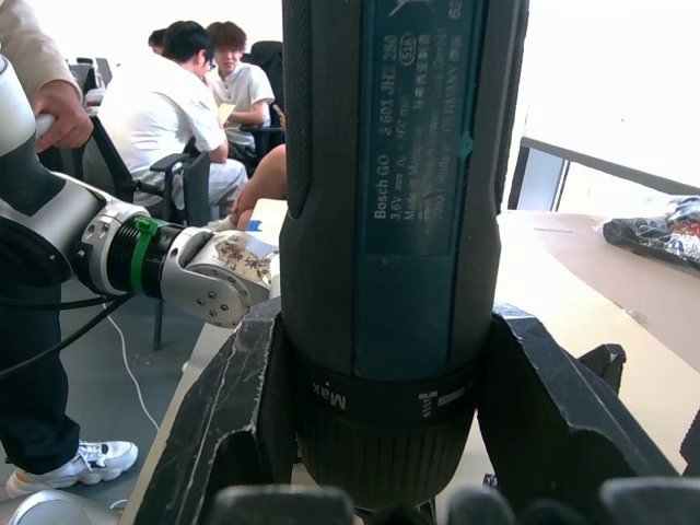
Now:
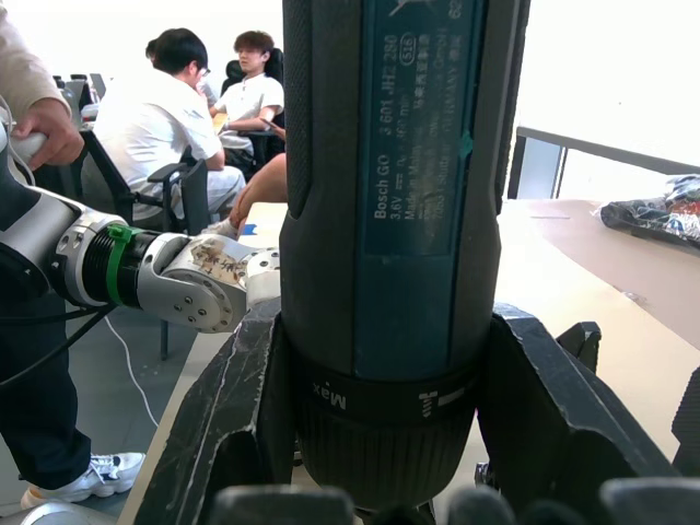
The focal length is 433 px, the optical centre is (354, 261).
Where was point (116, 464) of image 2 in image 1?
[104, 452]
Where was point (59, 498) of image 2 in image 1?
[46, 483]
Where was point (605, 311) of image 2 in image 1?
[606, 327]
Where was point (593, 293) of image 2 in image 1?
[594, 308]
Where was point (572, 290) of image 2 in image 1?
[574, 304]
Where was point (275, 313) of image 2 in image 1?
on the gripper
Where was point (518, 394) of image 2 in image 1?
on the gripper
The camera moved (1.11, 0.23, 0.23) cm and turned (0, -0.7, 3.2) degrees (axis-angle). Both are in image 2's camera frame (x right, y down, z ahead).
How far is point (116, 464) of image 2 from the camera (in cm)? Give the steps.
Match in image 1: (104, 452)
Lens distortion: small
Corrected for the turn = (104, 452) rotated by (0, 0.7, -3.2) degrees = (122, 464)
Parallax in x = 122 - 116 = 6 px, too small to triangulate
Depth ≈ 100.9 cm
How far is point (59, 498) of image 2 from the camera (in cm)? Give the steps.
Match in image 1: (46, 483)
Lens distortion: small
Corrected for the turn = (46, 483) rotated by (0, 0.7, -3.2) degrees = (67, 498)
Parallax in x = 67 - 59 = 8 px, too small to triangulate
Depth ≈ 93.4 cm
